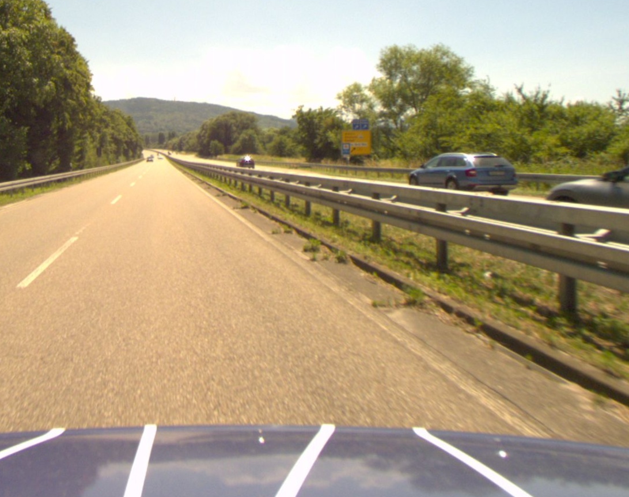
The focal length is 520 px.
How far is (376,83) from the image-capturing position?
58007mm

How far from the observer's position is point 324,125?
65271 mm

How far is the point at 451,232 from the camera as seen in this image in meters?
7.50

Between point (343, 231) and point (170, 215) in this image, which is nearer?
point (343, 231)

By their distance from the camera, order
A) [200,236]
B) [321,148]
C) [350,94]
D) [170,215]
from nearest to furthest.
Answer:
1. [200,236]
2. [170,215]
3. [350,94]
4. [321,148]

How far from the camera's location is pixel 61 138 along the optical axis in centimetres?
3861

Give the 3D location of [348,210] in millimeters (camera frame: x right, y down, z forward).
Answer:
(471, -644, 9304)

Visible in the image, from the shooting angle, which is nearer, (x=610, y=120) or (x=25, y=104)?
(x=610, y=120)

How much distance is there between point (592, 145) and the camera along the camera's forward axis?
2604cm

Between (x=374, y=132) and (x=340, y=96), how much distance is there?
18.3 ft

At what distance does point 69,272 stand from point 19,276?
74cm

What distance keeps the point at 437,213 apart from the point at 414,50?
49.1 m

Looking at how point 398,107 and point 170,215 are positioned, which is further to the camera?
point 398,107

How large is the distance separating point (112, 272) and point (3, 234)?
539cm

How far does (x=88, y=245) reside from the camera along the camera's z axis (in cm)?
953

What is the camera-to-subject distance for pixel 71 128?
3998cm

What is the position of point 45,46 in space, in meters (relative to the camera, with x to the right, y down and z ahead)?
(-15.10, -11.36, 26.02)

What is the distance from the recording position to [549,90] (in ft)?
98.2

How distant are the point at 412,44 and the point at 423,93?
5259 mm

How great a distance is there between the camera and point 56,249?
910 centimetres

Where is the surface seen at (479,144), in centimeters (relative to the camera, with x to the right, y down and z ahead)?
(939, -650, 3582)

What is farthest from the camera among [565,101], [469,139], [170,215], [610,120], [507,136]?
[469,139]

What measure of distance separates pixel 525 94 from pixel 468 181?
46.0 ft
